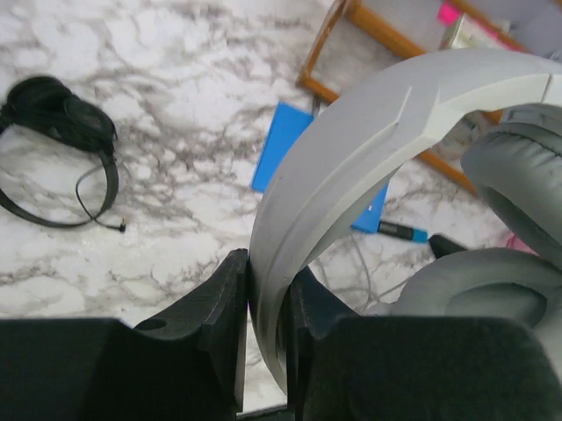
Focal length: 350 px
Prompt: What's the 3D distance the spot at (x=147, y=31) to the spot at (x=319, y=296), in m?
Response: Approx. 0.567m.

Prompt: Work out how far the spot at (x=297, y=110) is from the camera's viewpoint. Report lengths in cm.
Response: Approx. 58.2cm.

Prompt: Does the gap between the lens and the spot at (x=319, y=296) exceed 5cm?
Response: Yes.

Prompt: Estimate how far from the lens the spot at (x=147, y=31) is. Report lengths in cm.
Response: Approx. 51.9cm.

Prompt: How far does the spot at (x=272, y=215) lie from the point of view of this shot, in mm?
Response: Approx. 111mm.

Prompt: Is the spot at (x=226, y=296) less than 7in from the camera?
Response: Yes.

